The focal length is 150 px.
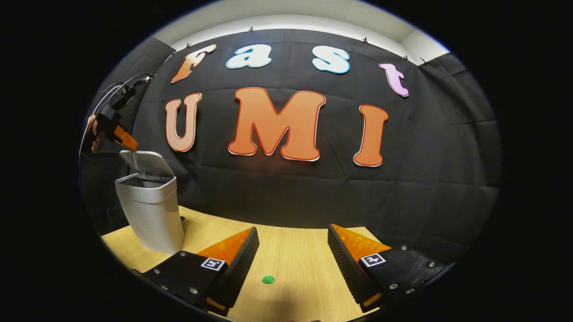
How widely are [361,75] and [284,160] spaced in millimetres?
582

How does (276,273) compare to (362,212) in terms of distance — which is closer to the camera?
(276,273)

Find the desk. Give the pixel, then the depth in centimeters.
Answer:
[295, 250], 44.2 centimeters

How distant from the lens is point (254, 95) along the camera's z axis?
0.505 metres

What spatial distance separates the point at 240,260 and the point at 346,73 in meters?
0.750

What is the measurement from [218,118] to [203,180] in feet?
1.052

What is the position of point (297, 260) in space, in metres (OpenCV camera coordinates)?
(0.038, 0.366, 0.380)

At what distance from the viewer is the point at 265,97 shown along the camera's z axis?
50.6 cm

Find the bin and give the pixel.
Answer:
[150,209]

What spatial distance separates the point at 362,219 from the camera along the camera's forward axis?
59.1cm

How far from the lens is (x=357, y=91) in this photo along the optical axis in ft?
1.630

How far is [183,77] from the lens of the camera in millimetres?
489

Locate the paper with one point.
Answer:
[267,279]

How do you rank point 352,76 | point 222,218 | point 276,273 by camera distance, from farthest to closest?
point 222,218 → point 352,76 → point 276,273

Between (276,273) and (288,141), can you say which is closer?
(276,273)

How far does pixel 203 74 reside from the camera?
49.8cm

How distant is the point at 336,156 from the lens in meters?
0.541

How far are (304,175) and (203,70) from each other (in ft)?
2.577

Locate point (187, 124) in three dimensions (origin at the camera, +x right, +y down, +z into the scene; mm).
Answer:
(-459, -214, 529)

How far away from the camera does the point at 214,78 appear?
50.4 centimetres
